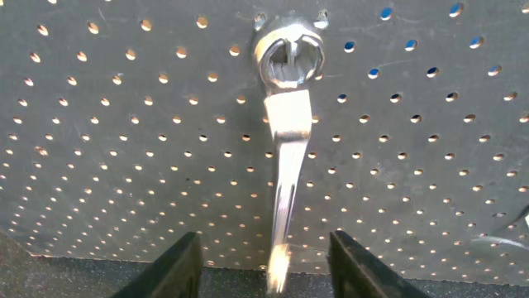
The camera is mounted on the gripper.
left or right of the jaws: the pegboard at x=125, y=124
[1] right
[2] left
2

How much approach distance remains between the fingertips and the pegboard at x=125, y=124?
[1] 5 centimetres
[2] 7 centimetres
2

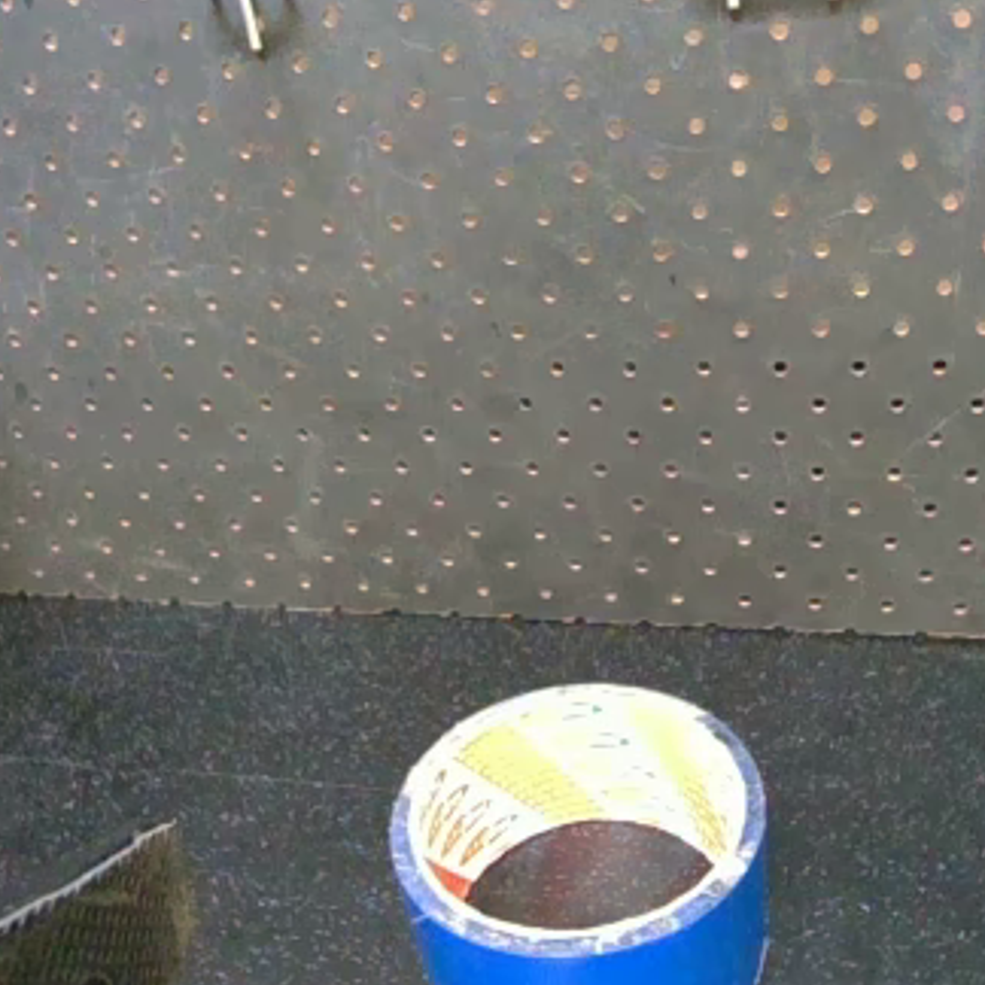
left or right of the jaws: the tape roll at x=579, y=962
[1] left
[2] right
1

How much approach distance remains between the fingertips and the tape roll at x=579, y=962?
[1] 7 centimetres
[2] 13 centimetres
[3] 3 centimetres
1

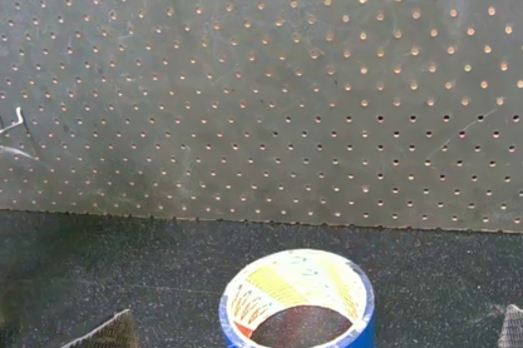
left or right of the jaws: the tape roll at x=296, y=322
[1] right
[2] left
2

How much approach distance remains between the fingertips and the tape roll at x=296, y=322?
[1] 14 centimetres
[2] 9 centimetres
1

